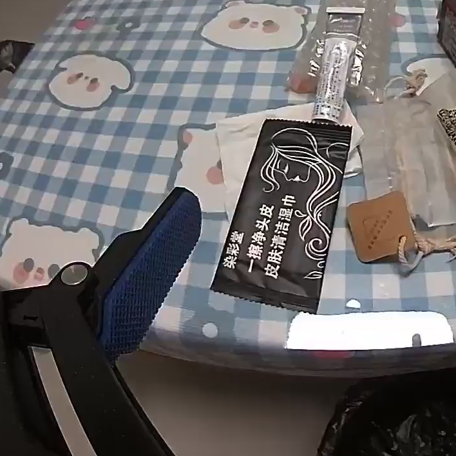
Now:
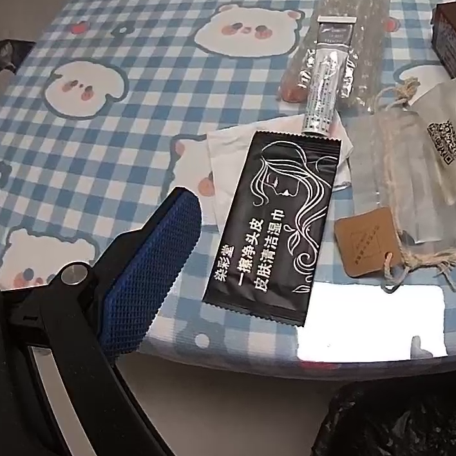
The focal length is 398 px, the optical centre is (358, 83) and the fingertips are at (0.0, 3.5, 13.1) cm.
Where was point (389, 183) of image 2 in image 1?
[401, 168]
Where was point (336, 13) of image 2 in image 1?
[344, 5]
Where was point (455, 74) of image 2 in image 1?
out of view
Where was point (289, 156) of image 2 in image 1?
[300, 143]
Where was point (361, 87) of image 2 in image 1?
[369, 77]
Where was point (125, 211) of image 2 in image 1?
[132, 200]
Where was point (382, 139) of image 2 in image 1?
[392, 126]
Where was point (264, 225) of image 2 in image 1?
[274, 211]
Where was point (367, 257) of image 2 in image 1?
[380, 242]
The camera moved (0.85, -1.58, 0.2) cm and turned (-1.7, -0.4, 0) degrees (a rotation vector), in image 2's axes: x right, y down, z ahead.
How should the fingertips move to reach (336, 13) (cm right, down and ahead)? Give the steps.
In image 1: (344, 5)
Lens distortion: small
Without the rotation = (344, 5) rotated by (1.7, 0.4, 0) degrees = (347, -7)
Shift in y = -7 - 13 = -20 px
Pixels from centre = -7 - 83 = -90 px
Depth = (focal length · move down - pixels from centre · move ahead) / shift = (398 · (-1.58) - (-90) · 0.2) / (-20) = (-628.84 - (-18)) / (-20) = -610.84 / (-20) = 30.5 cm
Right of the camera = (x - centre x) · depth / focal length = (336 - 358) · 30.5 / 398 = -1.7 cm
Down from the camera = (y - centre y) · depth / focal length = (13 - 83) · 30.5 / 398 = -5.4 cm
Offset = (right, down, depth) - fingertips = (-1.7, -5.4, 30.5) - (0.0, 3.5, 13.1) = (-1.7, -8.9, 17.4) cm
Is that point where the fingertips would close? no
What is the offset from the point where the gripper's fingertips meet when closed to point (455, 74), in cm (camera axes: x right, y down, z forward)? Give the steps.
In image 1: out of view, so can't triangulate
Estimated depth ≈ 31.0 cm
Right of the camera = (x - centre x) · depth / focal length = (455 - 358) · 31.0 / 398 = 7.6 cm
Down from the camera = (y - centre y) · depth / focal length = (74 - 83) · 31.0 / 398 = -0.7 cm
Offset = (right, down, depth) - fingertips = (7.6, -0.7, 31.0) - (0.0, 3.5, 13.1) = (7.6, -4.2, 17.9) cm
Is that point where the fingertips would close? no
